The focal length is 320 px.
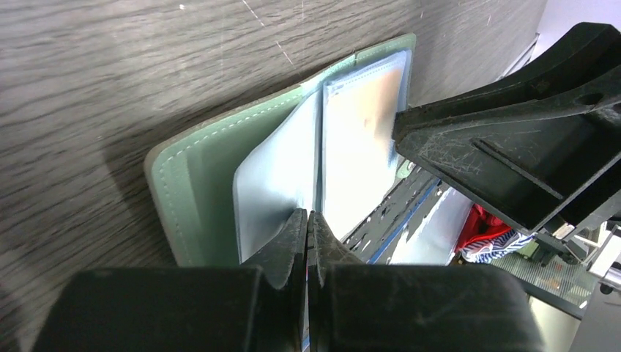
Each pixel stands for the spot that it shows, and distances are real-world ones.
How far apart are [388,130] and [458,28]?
0.113 metres

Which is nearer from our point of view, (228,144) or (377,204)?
(228,144)

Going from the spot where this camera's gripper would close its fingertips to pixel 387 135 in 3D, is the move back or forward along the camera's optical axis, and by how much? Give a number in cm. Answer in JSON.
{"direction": "forward", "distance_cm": 4.3}

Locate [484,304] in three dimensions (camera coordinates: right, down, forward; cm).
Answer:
(1.7, 1.3, 3.1)

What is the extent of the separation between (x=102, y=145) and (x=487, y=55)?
37.3cm

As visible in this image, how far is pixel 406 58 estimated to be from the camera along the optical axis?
0.173 meters

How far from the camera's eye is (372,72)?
5.88 inches

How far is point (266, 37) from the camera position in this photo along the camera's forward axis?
100mm

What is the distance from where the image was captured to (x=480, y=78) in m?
0.351

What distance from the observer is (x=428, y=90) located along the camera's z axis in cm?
23.4

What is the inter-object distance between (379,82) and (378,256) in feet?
0.562

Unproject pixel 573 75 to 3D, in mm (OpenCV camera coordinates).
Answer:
(139, -54, 165)

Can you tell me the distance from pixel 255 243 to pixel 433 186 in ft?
0.896

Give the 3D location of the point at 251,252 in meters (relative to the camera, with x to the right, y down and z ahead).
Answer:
(-0.023, 0.029, 0.123)

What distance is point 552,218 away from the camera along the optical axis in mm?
155

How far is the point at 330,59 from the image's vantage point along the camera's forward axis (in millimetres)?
129

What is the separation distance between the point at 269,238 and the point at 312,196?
3.1 cm

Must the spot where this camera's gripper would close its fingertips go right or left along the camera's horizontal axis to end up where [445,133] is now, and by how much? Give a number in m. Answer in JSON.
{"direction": "right", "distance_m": 0.066}

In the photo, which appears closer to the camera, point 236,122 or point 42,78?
point 42,78

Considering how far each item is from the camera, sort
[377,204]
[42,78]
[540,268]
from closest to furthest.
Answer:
[42,78] → [377,204] → [540,268]

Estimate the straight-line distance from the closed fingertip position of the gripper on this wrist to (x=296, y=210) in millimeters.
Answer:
11

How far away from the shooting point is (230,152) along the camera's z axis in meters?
0.100

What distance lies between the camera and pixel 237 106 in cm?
10.1

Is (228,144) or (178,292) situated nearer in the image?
(178,292)

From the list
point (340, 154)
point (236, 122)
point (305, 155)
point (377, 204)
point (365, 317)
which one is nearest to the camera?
point (365, 317)

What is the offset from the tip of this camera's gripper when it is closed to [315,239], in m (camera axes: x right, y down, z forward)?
(0.004, 0.002, -0.047)
